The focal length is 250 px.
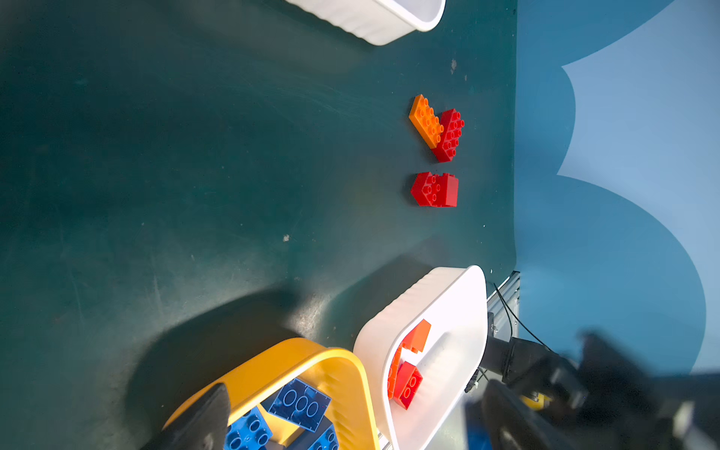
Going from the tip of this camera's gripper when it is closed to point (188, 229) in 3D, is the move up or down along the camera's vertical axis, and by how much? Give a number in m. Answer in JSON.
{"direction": "up", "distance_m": 0.061}

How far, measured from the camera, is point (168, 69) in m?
0.16

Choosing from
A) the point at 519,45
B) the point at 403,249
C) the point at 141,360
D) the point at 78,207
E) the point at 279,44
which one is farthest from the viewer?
the point at 519,45

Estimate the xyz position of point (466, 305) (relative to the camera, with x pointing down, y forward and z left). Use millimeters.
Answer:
(93, 412, -182)

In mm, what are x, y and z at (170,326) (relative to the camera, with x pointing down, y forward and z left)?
(54, 177, 130)

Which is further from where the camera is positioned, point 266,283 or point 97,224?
point 266,283

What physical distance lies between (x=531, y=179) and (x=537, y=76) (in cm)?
20.7

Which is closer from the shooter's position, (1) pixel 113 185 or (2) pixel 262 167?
(1) pixel 113 185

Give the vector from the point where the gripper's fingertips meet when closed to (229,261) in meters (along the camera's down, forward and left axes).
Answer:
(-0.038, 0.104, 0.098)

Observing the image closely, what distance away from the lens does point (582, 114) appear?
524 mm

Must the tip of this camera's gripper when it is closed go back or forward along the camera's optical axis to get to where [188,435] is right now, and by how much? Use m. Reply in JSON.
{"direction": "back", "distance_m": 0.024}

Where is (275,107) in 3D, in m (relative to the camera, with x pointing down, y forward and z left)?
(-0.107, 0.210, 0.067)

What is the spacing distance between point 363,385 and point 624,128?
0.67 meters

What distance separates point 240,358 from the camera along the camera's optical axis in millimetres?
212

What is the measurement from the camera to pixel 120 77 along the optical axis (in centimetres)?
14.8

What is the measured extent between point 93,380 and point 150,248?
0.262ft

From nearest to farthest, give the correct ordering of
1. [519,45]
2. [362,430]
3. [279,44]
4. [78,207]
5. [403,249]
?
[78,207], [279,44], [362,430], [403,249], [519,45]

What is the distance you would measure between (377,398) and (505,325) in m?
0.57

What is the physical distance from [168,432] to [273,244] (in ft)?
0.53

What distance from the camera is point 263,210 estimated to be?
8.37 inches

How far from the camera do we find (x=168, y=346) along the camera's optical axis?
0.581ft

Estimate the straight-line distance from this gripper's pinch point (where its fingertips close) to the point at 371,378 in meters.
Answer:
0.18

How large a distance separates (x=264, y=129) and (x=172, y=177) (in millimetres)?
76

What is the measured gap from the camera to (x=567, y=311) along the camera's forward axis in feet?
2.14

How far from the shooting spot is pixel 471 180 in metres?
0.47

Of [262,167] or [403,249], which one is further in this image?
[403,249]

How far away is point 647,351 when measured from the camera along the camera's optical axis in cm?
56.9
